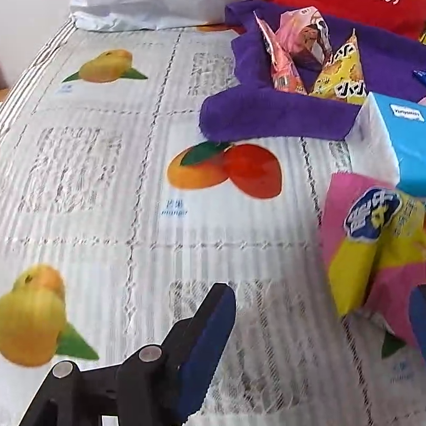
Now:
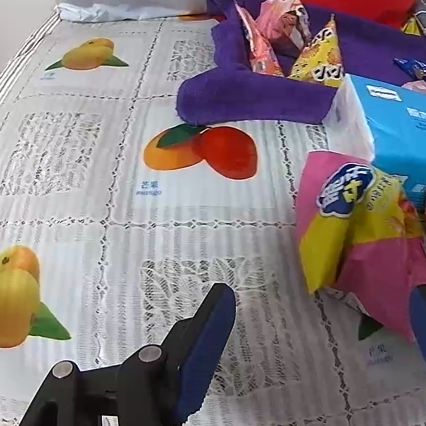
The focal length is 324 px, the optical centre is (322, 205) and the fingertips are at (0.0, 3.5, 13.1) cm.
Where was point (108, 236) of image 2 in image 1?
[135, 256]
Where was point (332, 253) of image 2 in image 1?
[361, 277]
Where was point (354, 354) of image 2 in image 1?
[377, 371]
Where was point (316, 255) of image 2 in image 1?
[344, 278]
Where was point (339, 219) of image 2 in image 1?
[367, 243]
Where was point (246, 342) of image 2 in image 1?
[274, 362]
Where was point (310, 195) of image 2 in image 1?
[336, 218]
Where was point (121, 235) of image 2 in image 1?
[148, 256]
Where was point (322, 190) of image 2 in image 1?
[348, 214]
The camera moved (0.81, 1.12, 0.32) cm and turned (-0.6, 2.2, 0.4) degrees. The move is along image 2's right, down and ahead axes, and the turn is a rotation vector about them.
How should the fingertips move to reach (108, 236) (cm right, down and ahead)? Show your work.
Same point in image 1: (135, 256)
Lens distortion: too large to triangulate
Depth by eye ~ 15.6 cm
Right of the camera ~ -12.2 cm
Down from the camera ~ 1.7 cm
From the fingertips = (right, down, depth) - fingertips = (-12.2, 1.7, 15.6) - (0.0, 3.5, 13.1) = (-12.2, -1.8, 2.5) cm
Would closing now pinch that exact spot? no
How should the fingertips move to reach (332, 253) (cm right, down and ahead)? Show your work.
Same point in image 1: (361, 277)
Lens distortion: small
Corrected for the turn = (361, 277) rotated by (0.6, -2.2, -0.4) degrees = (349, 273)
Shift in y = 273 - 253 = 20 px
Pixels from centre = 273 - 205 = 68 px
Depth = (focal length * move down - pixels from centre * move ahead) / shift = (324 * 1.12 - 68 * 0.32) / 20 = (362.88 - 21.76) / 20 = 341.12 / 20 = 17.1 cm
Right of the camera = (x - centre x) * depth / focal length = (332 - 322) * 17.1 / 324 = 0.5 cm
Down from the camera = (y - centre y) * depth / focal length = (253 - 205) * 17.1 / 324 = 2.5 cm
From the fingertips = (right, down, depth) - fingertips = (0.5, 2.5, 17.1) - (0.0, 3.5, 13.1) = (0.5, -1.0, 4.0) cm
Would closing now pinch that exact spot? no
